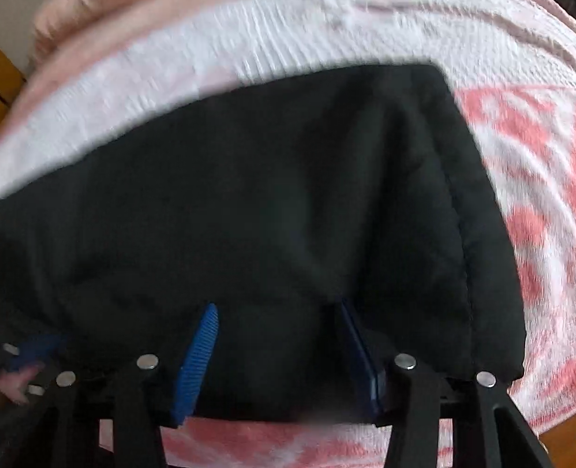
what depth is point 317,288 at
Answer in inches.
5.1 in
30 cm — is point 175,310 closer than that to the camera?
yep
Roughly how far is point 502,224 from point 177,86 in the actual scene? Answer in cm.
30.6 cm
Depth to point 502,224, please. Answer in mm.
123 mm
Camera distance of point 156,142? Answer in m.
0.186 m
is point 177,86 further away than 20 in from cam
nope
